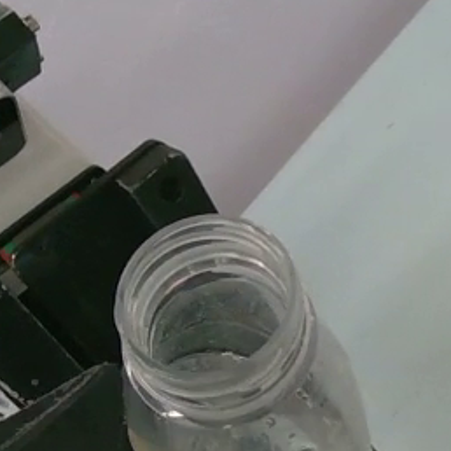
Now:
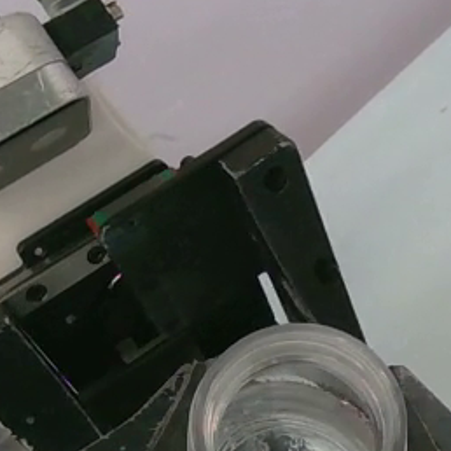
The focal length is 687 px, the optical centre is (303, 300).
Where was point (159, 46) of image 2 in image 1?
[109, 93]
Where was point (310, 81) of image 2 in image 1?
[260, 111]
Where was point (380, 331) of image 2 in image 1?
[350, 343]
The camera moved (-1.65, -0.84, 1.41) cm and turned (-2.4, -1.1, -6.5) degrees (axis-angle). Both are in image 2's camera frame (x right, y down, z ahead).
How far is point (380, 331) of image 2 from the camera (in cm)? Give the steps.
Same point in image 1: (350, 343)
Lens distortion: small
With the camera's turn undone = (350, 343) rotated by (2.4, 1.1, 6.5) degrees = (360, 320)
Parallax in x = 360 − 380 = -20 px
Pixels from centre = 360 − 303 = 57 px
Depth = (focal length × move right − pixels from centre × move ahead) / parallax = (687 × (-1.65) − 57 × 1.41) / (-20) = (-1133.55 − 80.37) / (-20) = -1213.92 / (-20) = 60.7 cm
